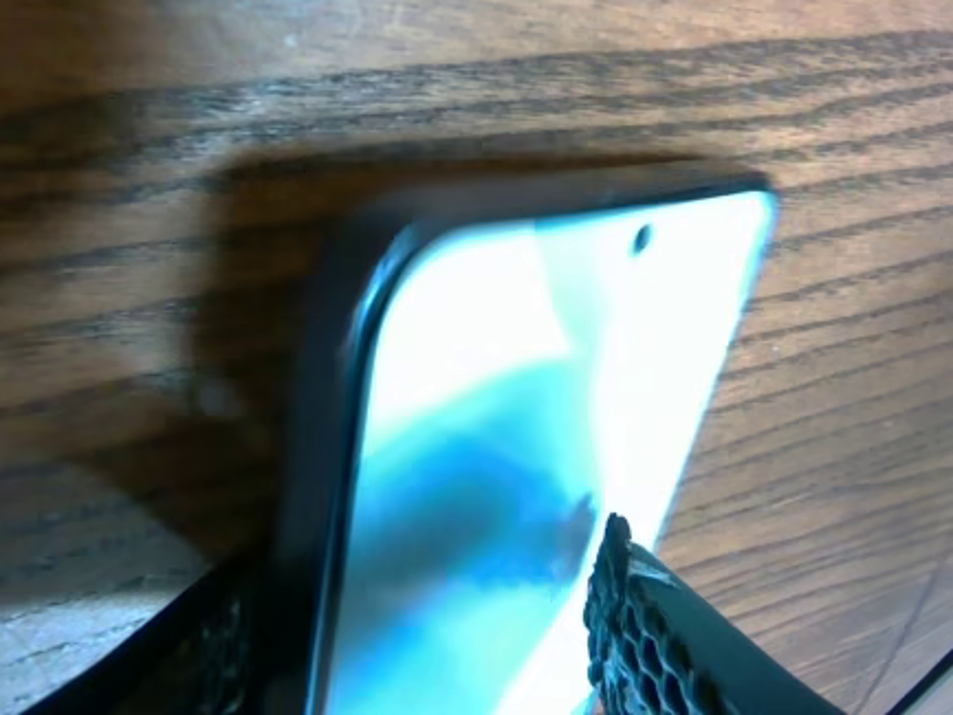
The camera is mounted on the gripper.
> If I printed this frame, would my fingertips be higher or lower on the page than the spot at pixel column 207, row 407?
lower
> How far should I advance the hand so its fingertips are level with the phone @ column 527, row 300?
approx. 0.6 cm
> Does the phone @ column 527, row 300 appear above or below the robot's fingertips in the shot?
above
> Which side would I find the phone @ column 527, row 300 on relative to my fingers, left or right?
right
